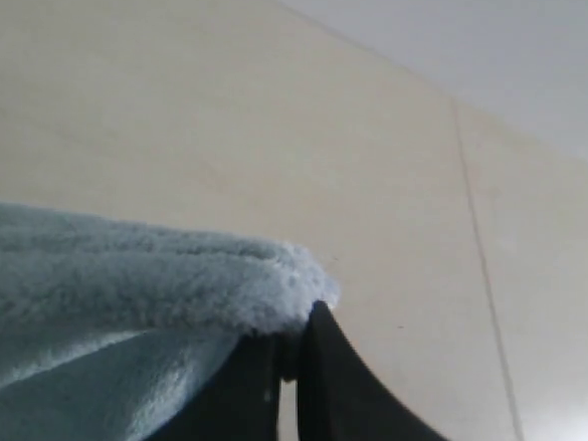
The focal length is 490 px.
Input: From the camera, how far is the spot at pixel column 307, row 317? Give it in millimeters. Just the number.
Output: 106
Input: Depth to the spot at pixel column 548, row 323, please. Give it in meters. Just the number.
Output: 0.518
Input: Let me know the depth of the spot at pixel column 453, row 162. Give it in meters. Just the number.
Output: 0.568
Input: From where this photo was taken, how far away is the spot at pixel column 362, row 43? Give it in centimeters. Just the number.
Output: 57.4
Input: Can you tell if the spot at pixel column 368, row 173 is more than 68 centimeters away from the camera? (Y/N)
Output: N
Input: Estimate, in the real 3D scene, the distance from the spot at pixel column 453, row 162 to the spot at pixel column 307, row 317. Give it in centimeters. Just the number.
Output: 50.4
